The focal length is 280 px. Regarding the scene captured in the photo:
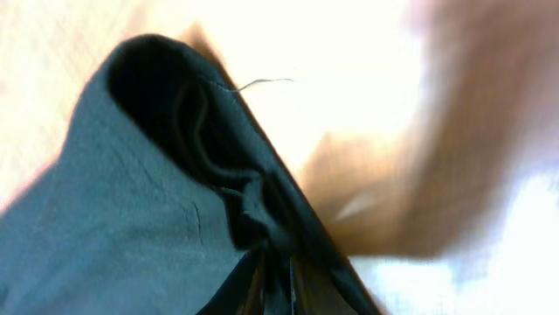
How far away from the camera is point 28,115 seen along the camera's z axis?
0.493ft

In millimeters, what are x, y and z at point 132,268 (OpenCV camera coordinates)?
(-80, 61, 155)

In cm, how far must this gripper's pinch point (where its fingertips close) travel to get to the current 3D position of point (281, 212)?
2.0

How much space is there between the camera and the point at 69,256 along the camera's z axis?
0.182 meters

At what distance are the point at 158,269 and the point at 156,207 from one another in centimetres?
3.5

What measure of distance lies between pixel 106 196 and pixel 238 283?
119mm

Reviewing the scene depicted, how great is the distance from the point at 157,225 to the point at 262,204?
6.2 cm

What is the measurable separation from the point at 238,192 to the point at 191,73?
0.165 feet

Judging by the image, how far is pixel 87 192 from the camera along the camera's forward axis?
0.511 feet

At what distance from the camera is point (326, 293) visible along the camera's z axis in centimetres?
6.1

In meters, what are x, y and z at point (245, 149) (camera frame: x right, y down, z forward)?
(-0.012, -0.003, 0.111)

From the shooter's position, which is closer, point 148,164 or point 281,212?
point 281,212

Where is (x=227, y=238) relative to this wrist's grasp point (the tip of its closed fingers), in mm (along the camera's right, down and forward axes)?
(-21, 0, 25)

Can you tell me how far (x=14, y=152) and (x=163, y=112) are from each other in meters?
0.125

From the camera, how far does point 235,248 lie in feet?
0.389

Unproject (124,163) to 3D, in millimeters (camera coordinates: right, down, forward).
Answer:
(-73, 3, 136)

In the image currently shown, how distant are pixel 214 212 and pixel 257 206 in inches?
0.87

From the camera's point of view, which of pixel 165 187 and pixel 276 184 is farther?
pixel 165 187

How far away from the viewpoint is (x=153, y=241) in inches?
5.62

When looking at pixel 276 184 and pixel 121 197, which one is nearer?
pixel 276 184

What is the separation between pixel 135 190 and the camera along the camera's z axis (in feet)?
0.457

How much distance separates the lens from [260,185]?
111mm

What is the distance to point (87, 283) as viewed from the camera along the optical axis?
0.583 ft
